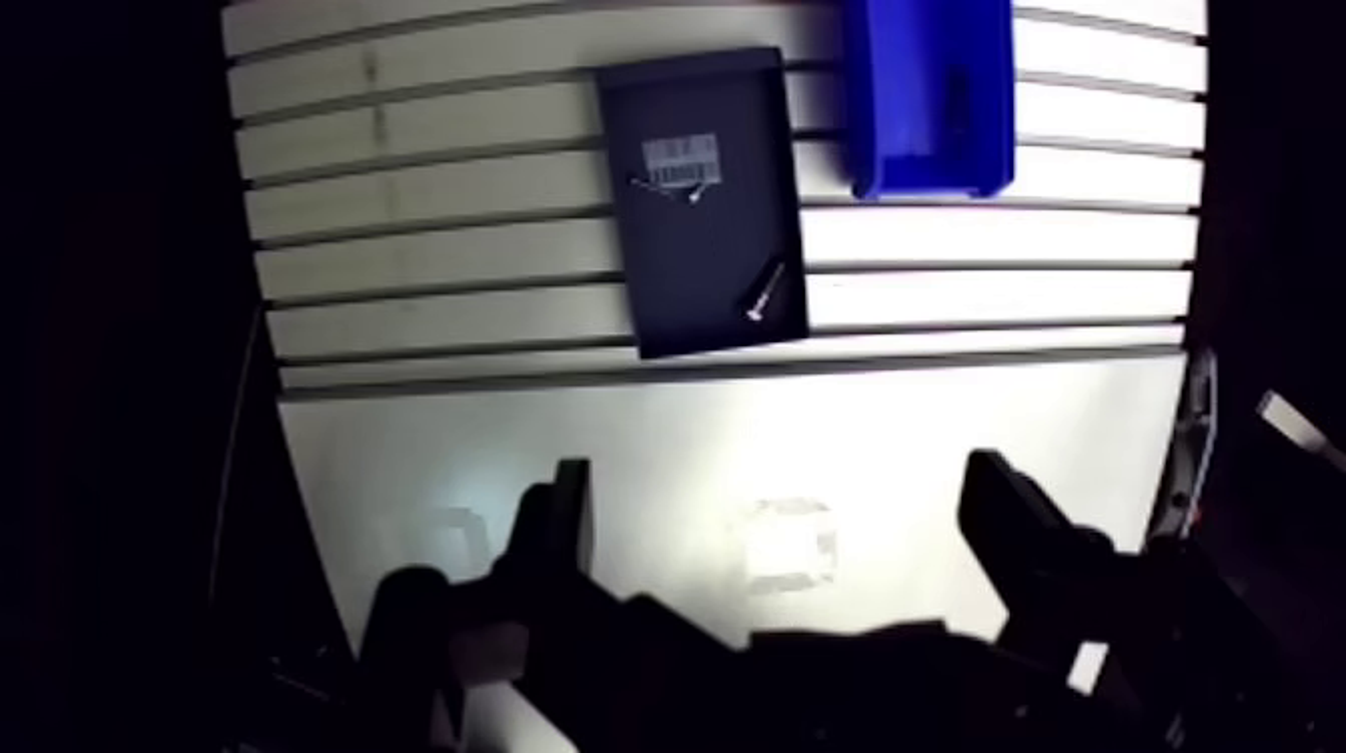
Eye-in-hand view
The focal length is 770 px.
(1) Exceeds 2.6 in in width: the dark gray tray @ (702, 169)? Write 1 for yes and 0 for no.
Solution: 1
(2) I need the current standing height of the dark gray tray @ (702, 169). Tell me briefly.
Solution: The dark gray tray @ (702, 169) rises 1.3 in from the table.
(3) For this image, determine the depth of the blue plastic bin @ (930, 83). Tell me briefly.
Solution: The distance between the lens and the blue plastic bin @ (930, 83) is 19.8 in.
